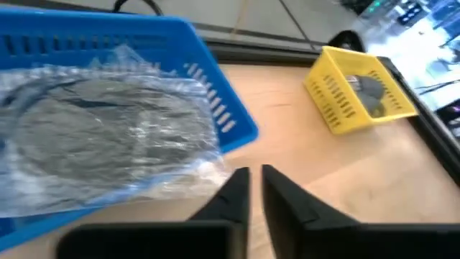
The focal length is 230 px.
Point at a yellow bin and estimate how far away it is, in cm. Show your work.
Location: (328, 89)
Opposite edges: (329, 46), (375, 124)
Size in the image = √((375 - 329)² + (124 - 46)²) = 91 px
Physical size ≈ 11.1 cm
Depth = focal length × physical size / size in the image = 230 × 11.1 / 91 = 28.1 cm
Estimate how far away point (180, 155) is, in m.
0.146
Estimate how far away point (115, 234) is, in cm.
3.6
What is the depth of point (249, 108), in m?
0.253
